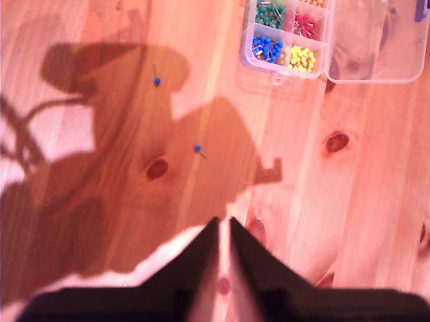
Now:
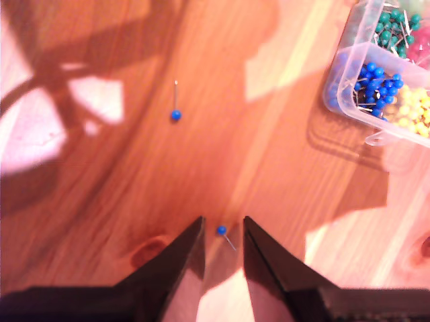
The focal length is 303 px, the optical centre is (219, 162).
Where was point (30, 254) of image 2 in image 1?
[86, 176]
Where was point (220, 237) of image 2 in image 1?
[198, 152]
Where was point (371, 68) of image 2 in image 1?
[263, 38]
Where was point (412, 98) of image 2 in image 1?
[291, 52]
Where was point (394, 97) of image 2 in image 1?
[280, 53]
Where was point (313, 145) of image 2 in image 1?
[242, 90]
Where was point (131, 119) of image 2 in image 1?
[132, 87]
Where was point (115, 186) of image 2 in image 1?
[129, 128]
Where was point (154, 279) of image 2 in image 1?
on the gripper
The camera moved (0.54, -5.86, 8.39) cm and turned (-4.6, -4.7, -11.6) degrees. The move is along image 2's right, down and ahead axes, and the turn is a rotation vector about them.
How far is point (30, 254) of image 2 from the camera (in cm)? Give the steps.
In image 1: (86, 176)
Lens distortion: small
With the camera's turn undone = (86, 176) rotated by (4.6, 4.7, 11.6) degrees = (117, 128)
Disparity in y = 128 - 254 = -126 px
Pixels from centre = 128 - 162 = -34 px
Depth = (focal length * move down - pixels from centre * move ahead) / disparity = (303 * (-5.86) - (-34) * 8.39) / (-126) = (-1775.58 - (-285.26)) / (-126) = -1490.32 / (-126) = 11.8 cm
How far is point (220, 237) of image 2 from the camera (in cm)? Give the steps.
In image 1: (198, 152)
Lens distortion: small
With the camera's turn undone = (198, 152) rotated by (4.6, 4.7, 11.6) degrees = (228, 126)
Disparity in y = 126 - 237 = -111 px
Pixels from centre = 126 - 162 = -36 px
Depth = (focal length * move down - pixels from centre * move ahead) / disparity = (303 * (-5.86) - (-36) * 8.39) / (-111) = (-1775.58 - (-302.04)) / (-111) = -1473.54 / (-111) = 13.3 cm
